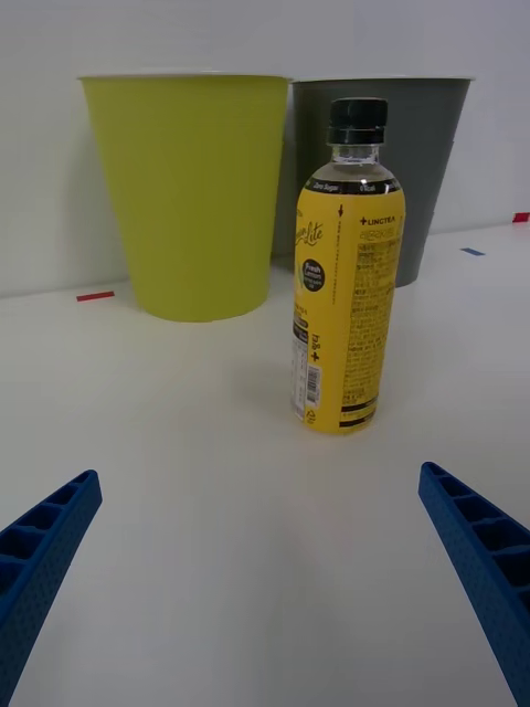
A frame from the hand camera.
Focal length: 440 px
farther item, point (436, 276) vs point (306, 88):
Point (436, 276)
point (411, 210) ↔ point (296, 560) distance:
41.5 cm
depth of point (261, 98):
36.7 cm
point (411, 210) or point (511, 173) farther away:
Point (511, 173)
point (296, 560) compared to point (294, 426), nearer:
Point (296, 560)
